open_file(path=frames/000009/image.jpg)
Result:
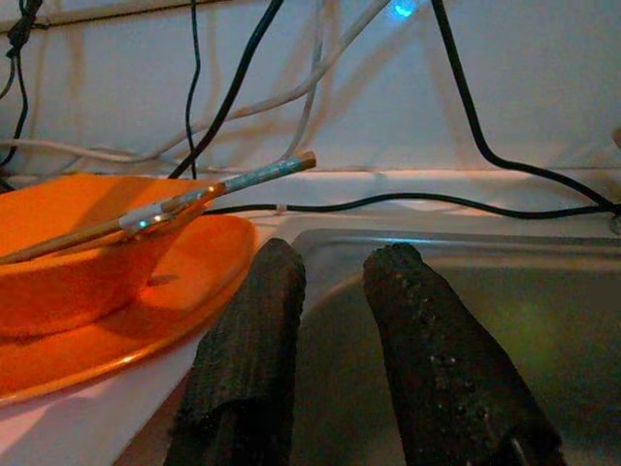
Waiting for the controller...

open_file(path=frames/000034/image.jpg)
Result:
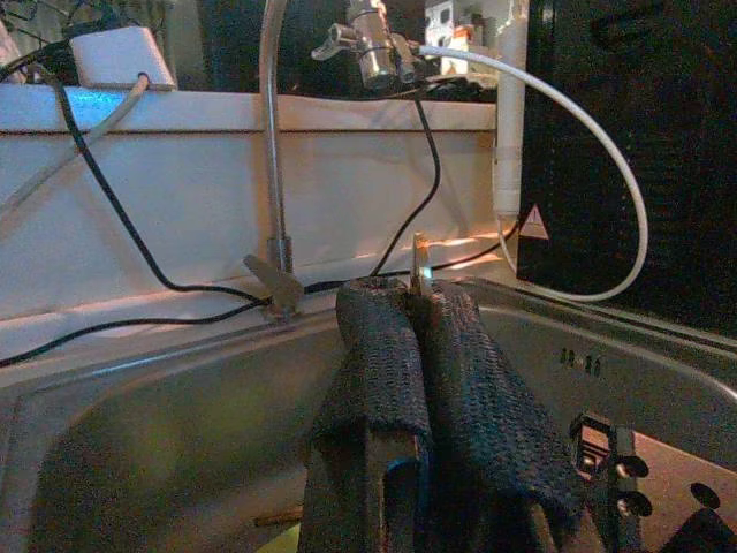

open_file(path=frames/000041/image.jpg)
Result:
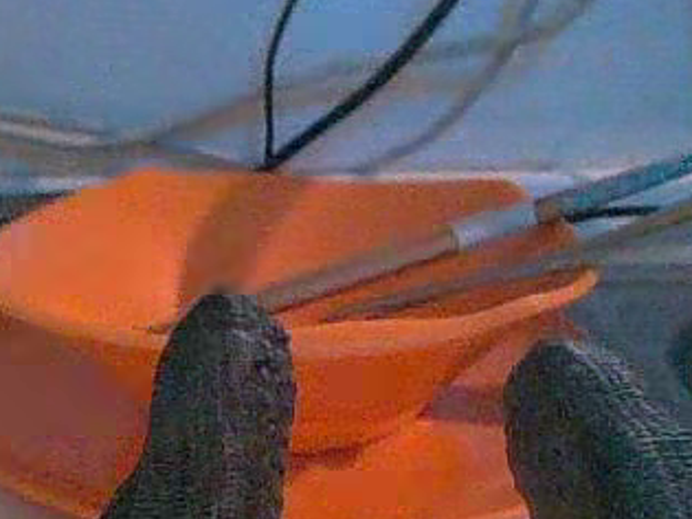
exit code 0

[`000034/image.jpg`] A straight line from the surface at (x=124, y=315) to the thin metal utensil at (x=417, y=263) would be eighteen inches long.
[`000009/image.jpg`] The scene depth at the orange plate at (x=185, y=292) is ten inches.
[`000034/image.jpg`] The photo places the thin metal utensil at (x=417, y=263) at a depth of four inches.
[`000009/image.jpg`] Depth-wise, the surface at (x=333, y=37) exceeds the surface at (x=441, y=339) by ten inches.
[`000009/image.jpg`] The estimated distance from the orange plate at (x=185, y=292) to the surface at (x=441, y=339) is eight inches.
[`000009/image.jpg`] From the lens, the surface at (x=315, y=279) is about eleven inches away.
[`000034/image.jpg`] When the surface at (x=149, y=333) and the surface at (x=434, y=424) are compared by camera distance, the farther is the surface at (x=149, y=333).
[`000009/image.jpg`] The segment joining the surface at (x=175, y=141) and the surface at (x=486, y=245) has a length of twelve inches.
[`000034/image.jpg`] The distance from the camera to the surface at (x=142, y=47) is sixteen inches.
